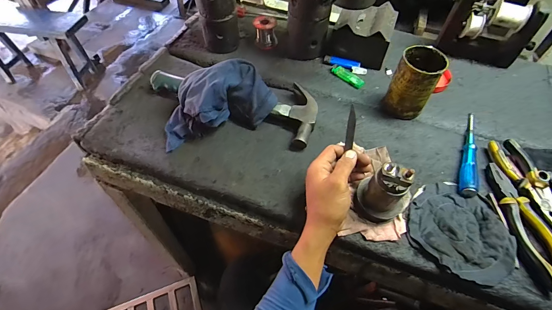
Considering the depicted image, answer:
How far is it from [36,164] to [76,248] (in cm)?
104.6

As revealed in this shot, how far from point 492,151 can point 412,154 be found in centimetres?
14.1

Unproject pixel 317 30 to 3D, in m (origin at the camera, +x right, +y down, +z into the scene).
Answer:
(0.088, -0.262, 0.611)

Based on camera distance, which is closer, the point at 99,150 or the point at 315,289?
the point at 315,289

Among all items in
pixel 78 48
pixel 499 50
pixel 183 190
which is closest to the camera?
pixel 183 190

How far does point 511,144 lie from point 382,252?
1.064 feet

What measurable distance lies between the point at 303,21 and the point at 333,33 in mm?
74

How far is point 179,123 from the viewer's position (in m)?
0.553

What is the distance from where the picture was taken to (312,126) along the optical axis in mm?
534

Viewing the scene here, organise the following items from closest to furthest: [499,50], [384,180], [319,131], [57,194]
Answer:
[384,180] → [319,131] → [499,50] → [57,194]

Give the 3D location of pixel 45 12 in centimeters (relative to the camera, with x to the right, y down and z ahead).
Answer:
(-167.0, -103.6, 223.2)

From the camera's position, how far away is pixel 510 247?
39.2cm

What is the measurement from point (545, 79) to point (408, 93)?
0.398 m

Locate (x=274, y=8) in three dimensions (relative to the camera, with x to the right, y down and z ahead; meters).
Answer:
(-0.001, -0.390, 0.780)

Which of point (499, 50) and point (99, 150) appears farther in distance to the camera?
point (499, 50)

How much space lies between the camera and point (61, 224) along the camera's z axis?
4.635 feet

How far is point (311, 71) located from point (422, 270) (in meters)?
0.452

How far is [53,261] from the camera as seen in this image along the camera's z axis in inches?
50.07

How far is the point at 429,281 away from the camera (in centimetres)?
41.0

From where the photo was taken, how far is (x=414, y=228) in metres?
0.427

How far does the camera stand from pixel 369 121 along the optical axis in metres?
0.560

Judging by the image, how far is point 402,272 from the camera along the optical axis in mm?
419

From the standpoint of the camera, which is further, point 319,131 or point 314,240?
point 319,131
